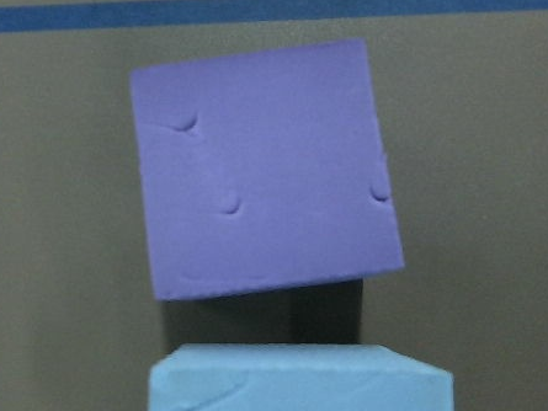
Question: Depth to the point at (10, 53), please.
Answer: 21.0 cm.

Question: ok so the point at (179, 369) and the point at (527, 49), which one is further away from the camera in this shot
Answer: The point at (527, 49).

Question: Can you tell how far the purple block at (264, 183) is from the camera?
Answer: 14.2 cm.

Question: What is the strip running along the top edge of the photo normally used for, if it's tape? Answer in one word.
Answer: Marking

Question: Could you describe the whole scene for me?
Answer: A purple square block with a few small dents in its face sits slightly tilted against a plain grey surface. A light blue object pokes in at the bottom edge, and a darker blue strip runs across the top. The picture is a little blurry, and there is a dark shadowy area between the purple block and the light blue object.

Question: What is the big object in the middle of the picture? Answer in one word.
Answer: Block

